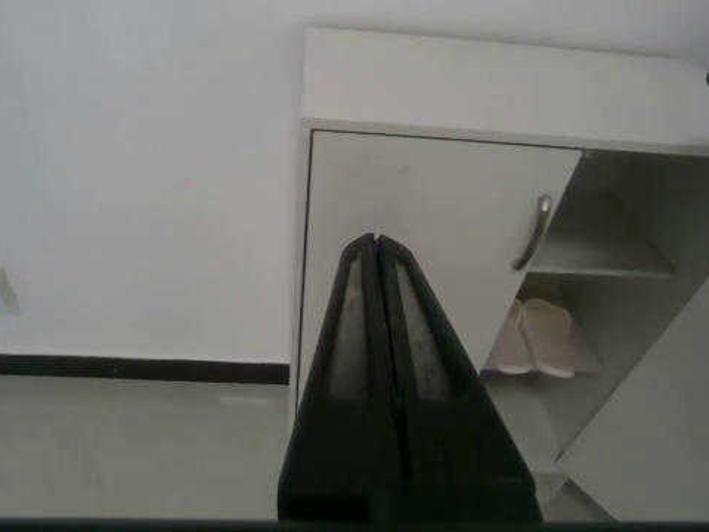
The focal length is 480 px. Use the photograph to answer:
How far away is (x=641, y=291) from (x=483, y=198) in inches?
15.64

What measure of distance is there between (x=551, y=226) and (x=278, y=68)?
1.399 feet

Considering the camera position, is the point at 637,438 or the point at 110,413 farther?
the point at 110,413

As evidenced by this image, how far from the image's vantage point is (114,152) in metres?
0.694

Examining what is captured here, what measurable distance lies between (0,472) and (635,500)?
1103 millimetres

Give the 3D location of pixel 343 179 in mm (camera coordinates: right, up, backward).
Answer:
(-10, 75, -419)

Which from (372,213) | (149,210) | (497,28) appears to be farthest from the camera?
(149,210)

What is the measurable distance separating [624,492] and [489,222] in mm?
584

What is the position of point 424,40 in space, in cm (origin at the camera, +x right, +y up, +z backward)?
(8.4, 27.4, -59.3)

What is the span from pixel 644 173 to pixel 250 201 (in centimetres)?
58.5

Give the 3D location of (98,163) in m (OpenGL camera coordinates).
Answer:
(-0.381, 0.153, -0.703)

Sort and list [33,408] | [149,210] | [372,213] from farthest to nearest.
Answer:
[33,408]
[149,210]
[372,213]

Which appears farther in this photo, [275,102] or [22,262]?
[22,262]

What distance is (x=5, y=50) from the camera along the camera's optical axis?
1.958 feet

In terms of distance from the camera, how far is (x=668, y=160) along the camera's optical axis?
0.664 m

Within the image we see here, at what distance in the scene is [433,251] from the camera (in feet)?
1.588

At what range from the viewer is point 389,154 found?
40.8 cm

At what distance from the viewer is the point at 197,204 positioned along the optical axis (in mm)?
759

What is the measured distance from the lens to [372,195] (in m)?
0.433

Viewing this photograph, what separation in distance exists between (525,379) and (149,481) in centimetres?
76.0

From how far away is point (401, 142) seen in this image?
40.3 centimetres

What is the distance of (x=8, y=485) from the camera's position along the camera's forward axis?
85.5 centimetres

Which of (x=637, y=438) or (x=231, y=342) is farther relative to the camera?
(x=231, y=342)
